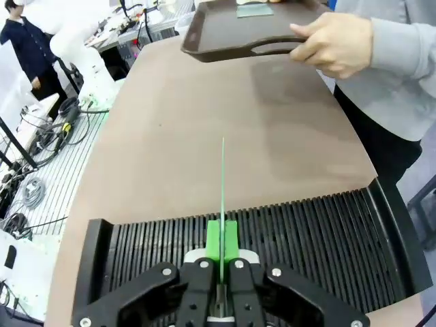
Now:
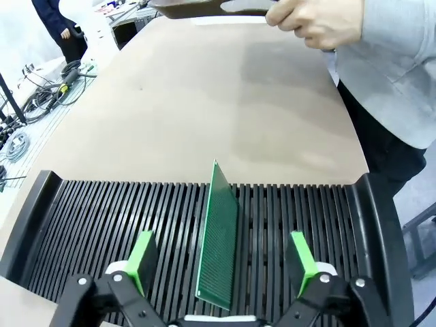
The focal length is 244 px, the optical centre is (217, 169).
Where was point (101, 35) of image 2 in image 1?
[96, 69]
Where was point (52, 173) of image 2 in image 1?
[103, 221]
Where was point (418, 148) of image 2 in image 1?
[414, 140]
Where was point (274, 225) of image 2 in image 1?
[315, 232]
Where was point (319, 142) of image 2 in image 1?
[332, 153]
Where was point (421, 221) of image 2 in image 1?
[423, 196]
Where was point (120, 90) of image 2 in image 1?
[139, 128]
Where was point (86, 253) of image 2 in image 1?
hidden
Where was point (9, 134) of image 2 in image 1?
[20, 180]
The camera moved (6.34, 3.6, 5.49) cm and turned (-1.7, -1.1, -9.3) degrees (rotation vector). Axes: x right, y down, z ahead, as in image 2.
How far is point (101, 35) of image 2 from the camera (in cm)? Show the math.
Same point in image 1: (96, 69)
Lens distortion: too large to triangulate
Estimated depth ≈ 80.3 cm
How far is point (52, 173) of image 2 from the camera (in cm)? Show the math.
Same point in image 1: (103, 221)
Lens distortion: too large to triangulate
Estimated depth ≈ 31.1 cm
